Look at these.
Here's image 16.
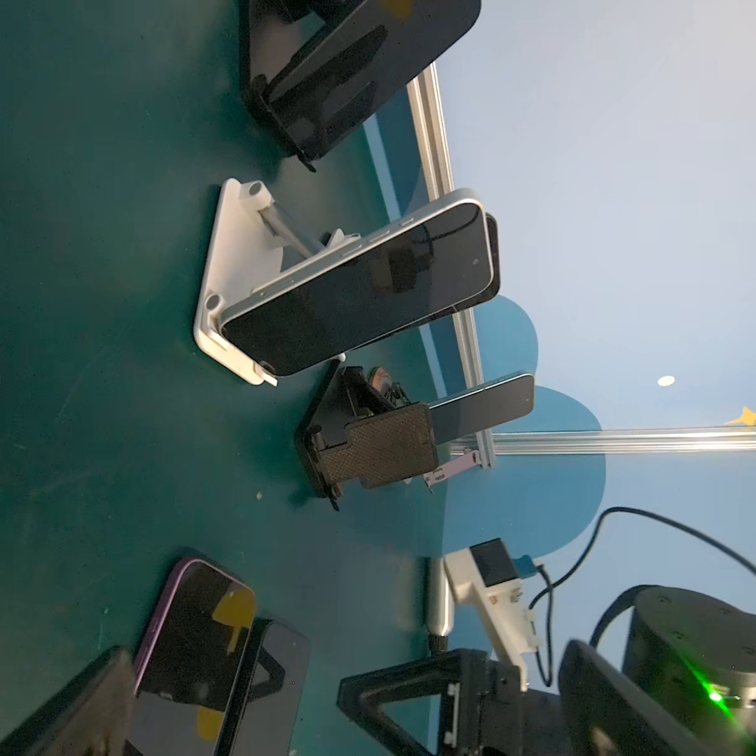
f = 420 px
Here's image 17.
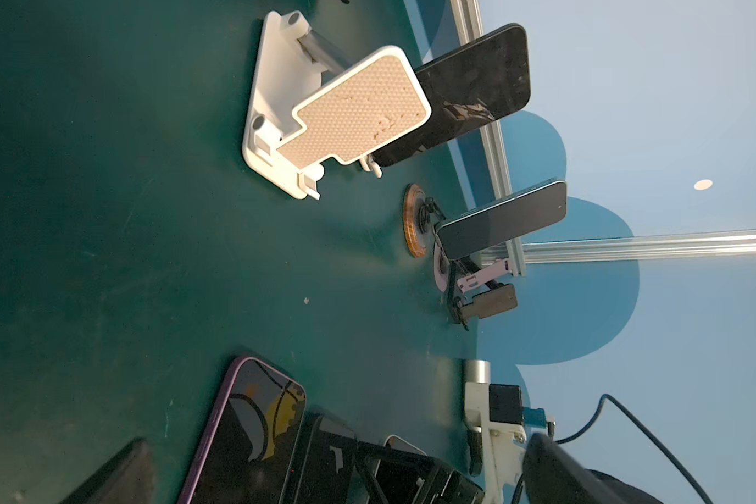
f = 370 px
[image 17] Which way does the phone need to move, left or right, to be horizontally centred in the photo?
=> right
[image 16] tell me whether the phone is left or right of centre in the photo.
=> left
